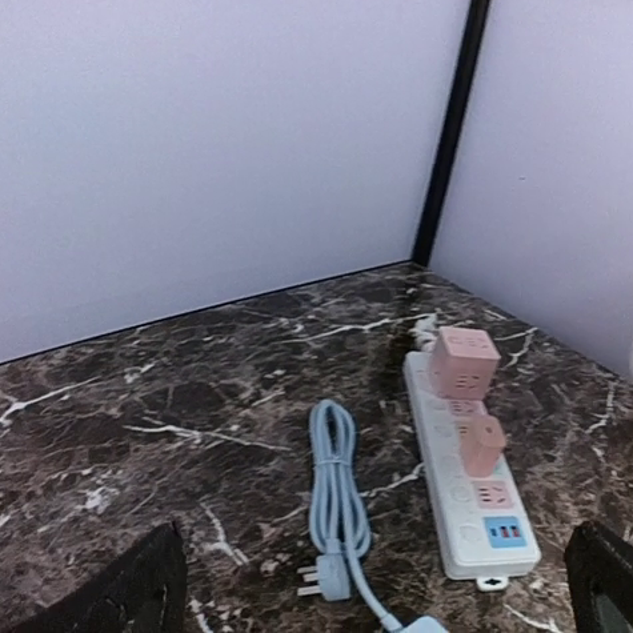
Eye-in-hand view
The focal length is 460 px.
To touch the plug at (325, 580), the robot must shift its gripper 3.6 cm left, 19.7 cm down and 12.0 cm forward.
To be level with the white power strip at (488, 547), the gripper must still advance 16.3 cm.
I need to move sideways to line up with the white power strip at (488, 547), and the move is 9.0 cm right.
